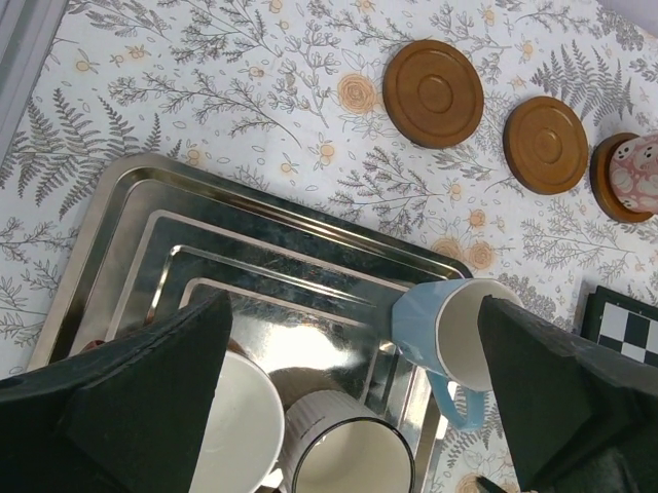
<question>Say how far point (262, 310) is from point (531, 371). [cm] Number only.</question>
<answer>30.3</answer>
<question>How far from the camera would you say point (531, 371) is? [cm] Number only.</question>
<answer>10.3</answer>
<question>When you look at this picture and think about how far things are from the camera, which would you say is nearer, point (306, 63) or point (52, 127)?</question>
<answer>point (52, 127)</answer>
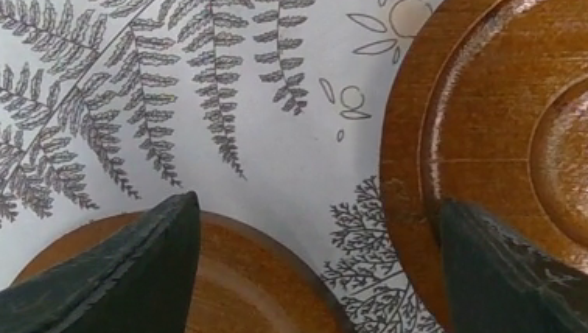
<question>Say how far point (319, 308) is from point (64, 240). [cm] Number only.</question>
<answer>7.0</answer>
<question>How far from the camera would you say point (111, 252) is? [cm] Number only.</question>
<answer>10.7</answer>
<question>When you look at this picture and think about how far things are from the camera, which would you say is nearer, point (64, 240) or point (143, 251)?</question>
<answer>point (143, 251)</answer>
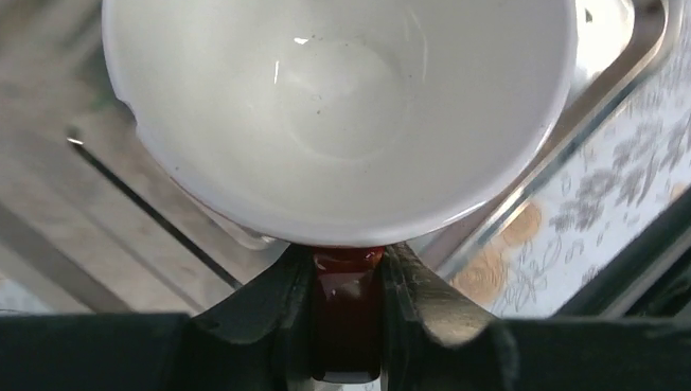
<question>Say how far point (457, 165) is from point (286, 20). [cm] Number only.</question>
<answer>6.8</answer>
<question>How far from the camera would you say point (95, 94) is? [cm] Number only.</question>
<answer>22.6</answer>
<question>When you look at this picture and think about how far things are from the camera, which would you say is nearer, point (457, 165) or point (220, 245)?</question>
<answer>point (457, 165)</answer>
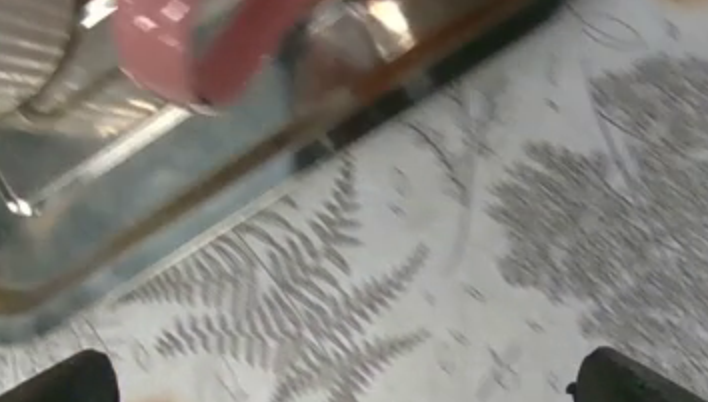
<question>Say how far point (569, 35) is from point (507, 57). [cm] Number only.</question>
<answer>2.0</answer>
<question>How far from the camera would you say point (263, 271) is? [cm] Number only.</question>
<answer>29.2</answer>
